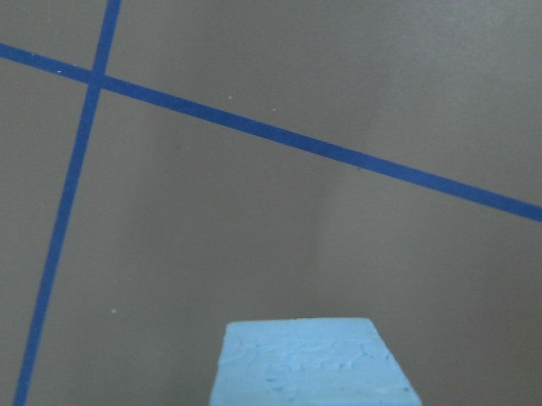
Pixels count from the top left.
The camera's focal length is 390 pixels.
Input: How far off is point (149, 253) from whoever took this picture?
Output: ~29.5 cm
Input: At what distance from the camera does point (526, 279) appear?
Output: ~27.0 cm
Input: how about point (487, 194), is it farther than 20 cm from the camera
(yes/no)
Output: Yes
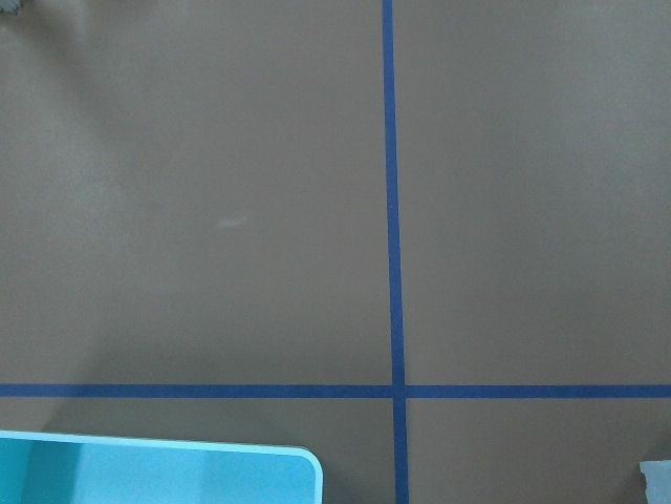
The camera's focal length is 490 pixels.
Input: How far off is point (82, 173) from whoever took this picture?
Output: ~44.9 cm
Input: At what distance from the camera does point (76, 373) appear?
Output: ~40.2 cm
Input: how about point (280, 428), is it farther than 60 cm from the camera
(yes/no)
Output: No
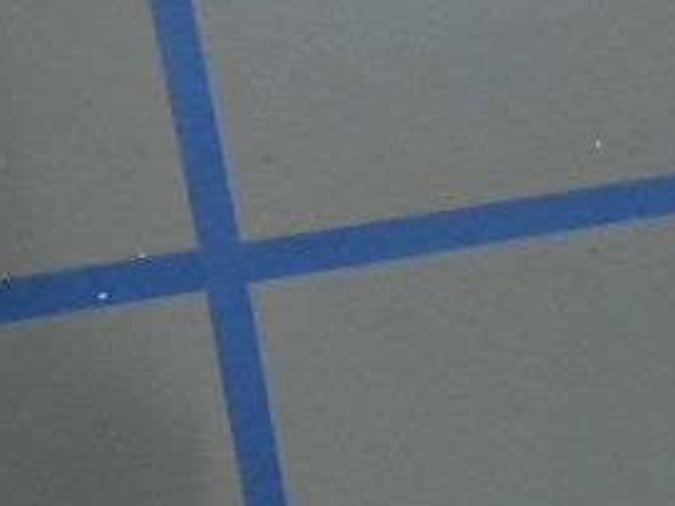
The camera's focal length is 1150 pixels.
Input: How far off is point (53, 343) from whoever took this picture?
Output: ~26.5 cm
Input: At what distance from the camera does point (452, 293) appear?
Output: ~28.4 cm
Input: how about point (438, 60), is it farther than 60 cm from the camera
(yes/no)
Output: No
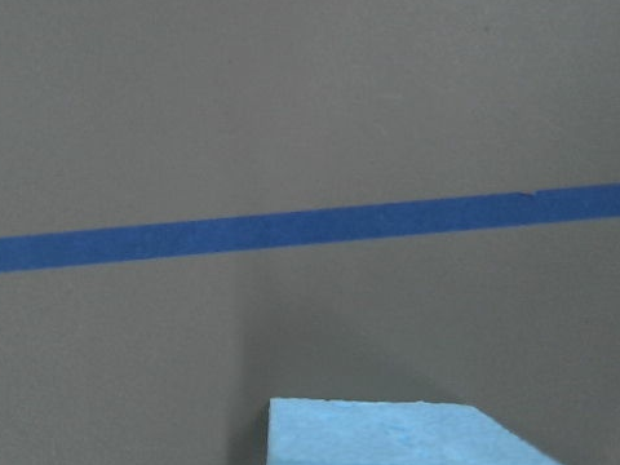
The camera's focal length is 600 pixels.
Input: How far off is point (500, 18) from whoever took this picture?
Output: ~18.7 cm
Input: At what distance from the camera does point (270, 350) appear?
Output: ~17.8 cm
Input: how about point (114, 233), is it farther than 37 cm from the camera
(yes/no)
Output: No
